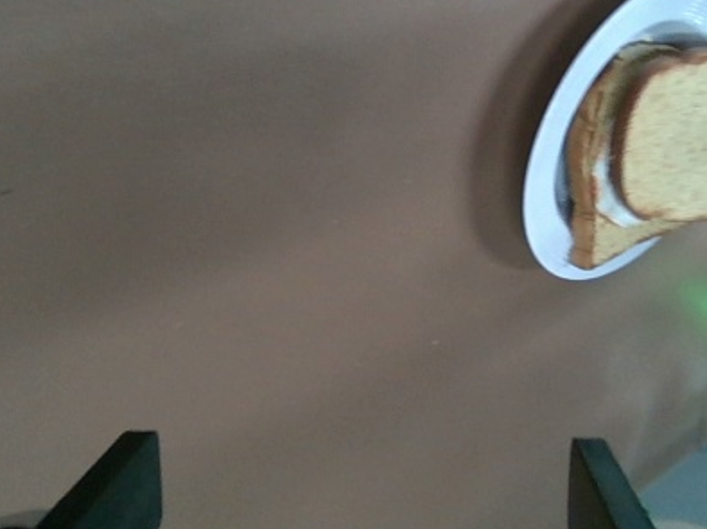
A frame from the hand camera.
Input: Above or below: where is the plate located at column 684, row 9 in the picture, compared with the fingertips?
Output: above
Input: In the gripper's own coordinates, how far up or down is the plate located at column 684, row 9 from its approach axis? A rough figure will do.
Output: up by 17 cm
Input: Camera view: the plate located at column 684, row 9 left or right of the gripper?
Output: right
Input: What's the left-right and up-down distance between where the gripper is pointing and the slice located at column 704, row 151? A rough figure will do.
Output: right by 21 cm, up by 8 cm
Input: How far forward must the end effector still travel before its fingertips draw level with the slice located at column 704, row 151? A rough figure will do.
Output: roughly 31 cm
